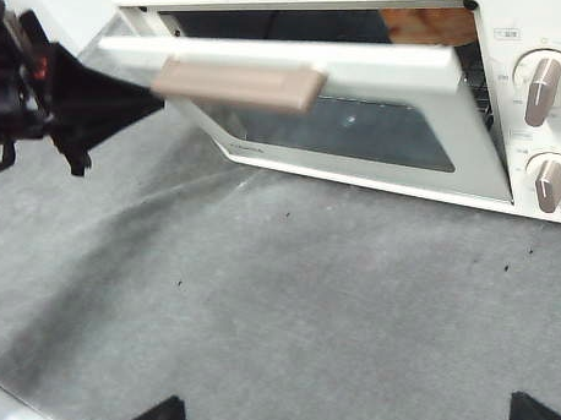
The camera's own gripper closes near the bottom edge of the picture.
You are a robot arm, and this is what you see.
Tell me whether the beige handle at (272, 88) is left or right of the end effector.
My answer: left.
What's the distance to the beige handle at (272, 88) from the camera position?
About 13.7 inches from the camera.
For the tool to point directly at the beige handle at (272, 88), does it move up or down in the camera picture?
Looks like up.
